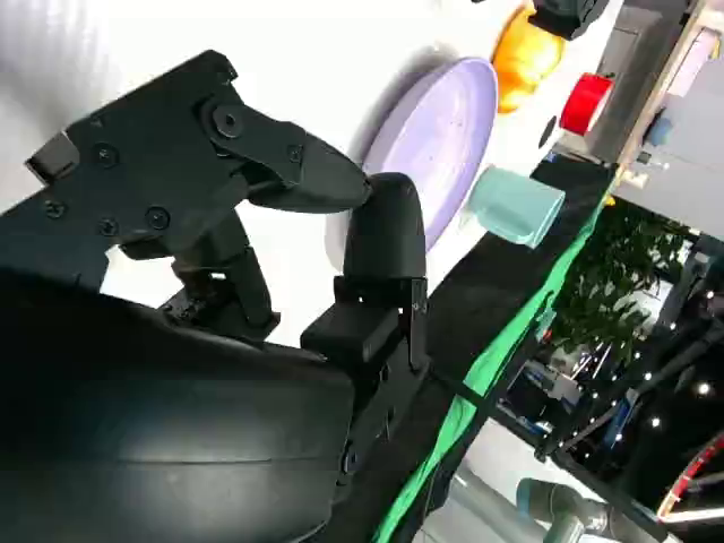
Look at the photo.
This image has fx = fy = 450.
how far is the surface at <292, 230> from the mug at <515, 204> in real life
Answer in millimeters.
336
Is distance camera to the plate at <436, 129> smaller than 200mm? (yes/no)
No
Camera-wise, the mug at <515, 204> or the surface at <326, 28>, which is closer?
surface at <326, 28>
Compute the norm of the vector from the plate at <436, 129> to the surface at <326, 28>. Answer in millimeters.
168
